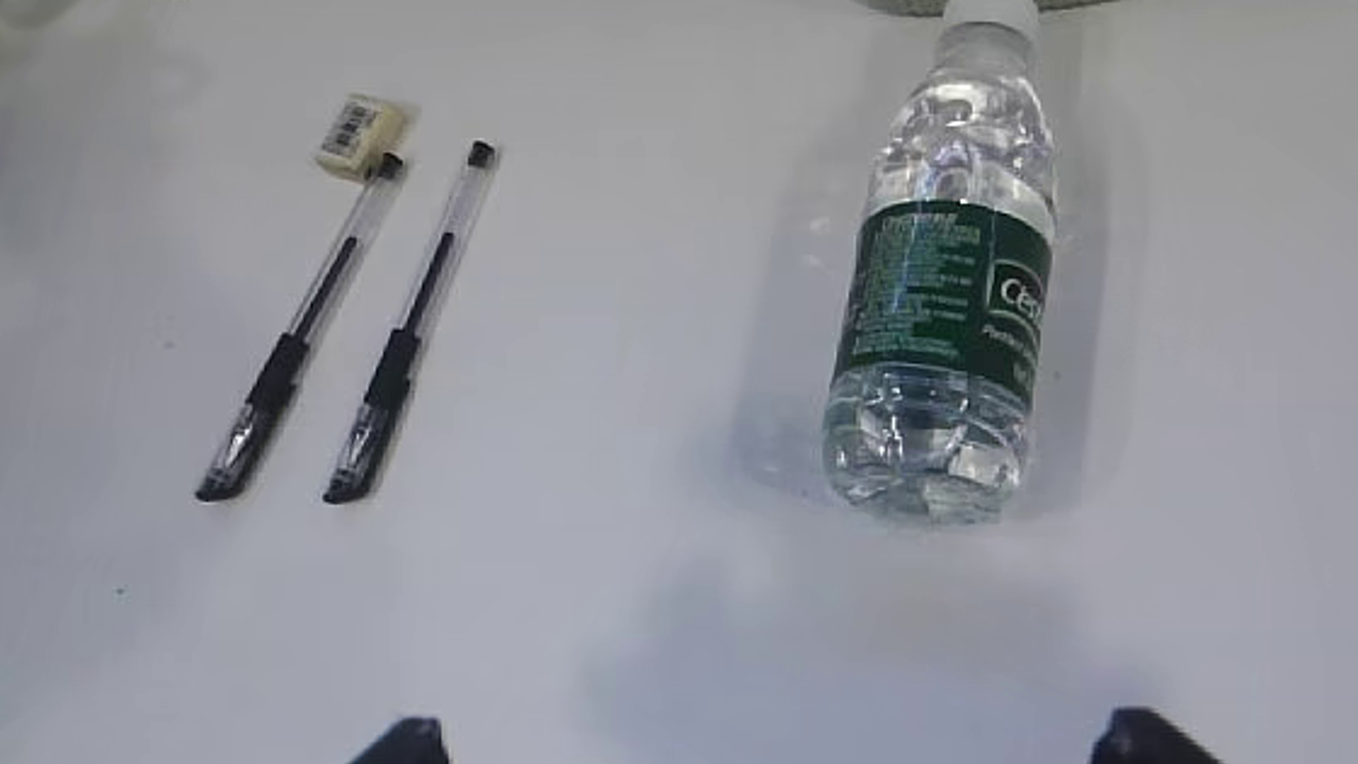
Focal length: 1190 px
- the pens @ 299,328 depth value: 451 mm.
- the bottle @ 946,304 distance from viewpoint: 338 mm.
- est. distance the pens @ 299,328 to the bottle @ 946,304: 255 mm.
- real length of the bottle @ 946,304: 163 mm.
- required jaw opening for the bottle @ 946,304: 58 mm.
